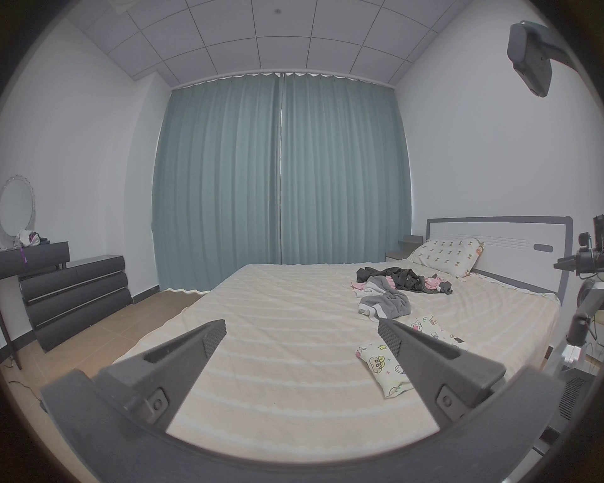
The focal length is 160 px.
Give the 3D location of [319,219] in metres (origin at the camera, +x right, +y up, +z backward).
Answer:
(0.199, 0.240, -1.761)

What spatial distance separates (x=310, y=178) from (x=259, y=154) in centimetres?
62.9

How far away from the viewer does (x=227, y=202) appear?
1653 millimetres

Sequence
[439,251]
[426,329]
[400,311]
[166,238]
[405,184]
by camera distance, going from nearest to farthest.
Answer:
1. [426,329]
2. [400,311]
3. [439,251]
4. [166,238]
5. [405,184]

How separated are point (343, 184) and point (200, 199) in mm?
1616

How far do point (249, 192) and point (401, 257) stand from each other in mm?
1837

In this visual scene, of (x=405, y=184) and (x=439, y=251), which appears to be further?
(x=405, y=184)

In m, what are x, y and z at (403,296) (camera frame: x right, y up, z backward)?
(0.468, -0.250, -0.653)

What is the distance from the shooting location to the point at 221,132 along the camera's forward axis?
1.577 metres

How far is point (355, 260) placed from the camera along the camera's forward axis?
1832mm

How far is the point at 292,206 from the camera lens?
1.726 metres

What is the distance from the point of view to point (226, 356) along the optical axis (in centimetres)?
37.7

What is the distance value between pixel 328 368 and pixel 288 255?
1.439 meters

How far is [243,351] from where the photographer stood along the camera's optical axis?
411 millimetres

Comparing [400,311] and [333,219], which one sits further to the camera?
[333,219]

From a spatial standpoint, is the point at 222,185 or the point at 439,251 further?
the point at 222,185

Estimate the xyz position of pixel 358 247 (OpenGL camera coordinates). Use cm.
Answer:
(66.0, -6.8, -182.3)

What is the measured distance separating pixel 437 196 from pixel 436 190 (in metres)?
0.064

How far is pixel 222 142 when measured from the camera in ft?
5.218

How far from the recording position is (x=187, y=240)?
1640mm

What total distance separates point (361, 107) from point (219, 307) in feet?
8.413

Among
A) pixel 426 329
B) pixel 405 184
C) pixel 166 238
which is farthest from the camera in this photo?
pixel 405 184

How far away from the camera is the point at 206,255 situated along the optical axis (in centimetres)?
167.6
